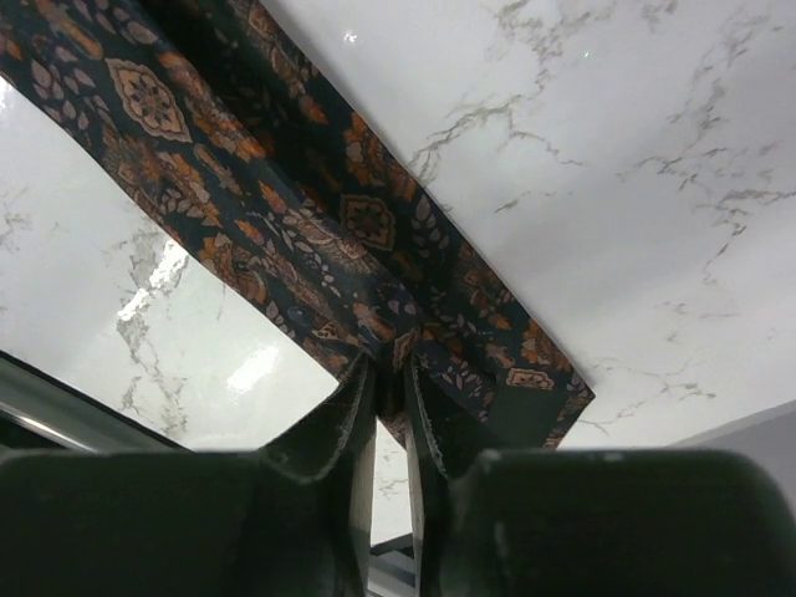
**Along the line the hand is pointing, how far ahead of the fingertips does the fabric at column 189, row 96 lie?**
around 3.2 cm

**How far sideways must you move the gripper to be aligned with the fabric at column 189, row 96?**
4.8 cm left

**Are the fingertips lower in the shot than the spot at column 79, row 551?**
no

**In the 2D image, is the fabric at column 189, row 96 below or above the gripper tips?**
above

